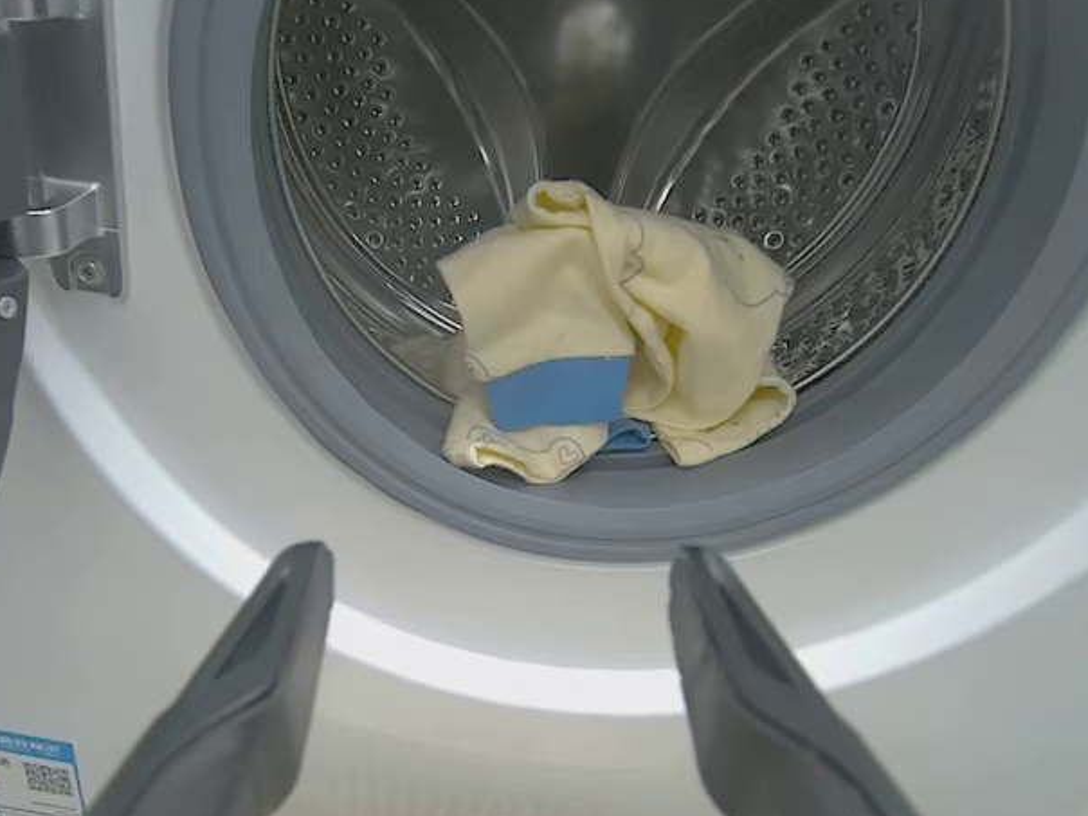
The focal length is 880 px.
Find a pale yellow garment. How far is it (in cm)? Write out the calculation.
Pixel: (589, 280)
Opposite edges: (461, 333), (776, 328)
Size in pixels = √((776 - 461)² + (333 - 328)²) = 315 px
Actual size ≈ 14.6 cm
Depth = focal length × actual size / size in pixels = 880 × 14.6 / 315 = 40.8 cm
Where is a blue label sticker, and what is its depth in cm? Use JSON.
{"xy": [20, 766], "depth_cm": 47.8}
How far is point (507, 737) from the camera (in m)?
0.432
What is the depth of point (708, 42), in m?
0.604
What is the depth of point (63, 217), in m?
0.300
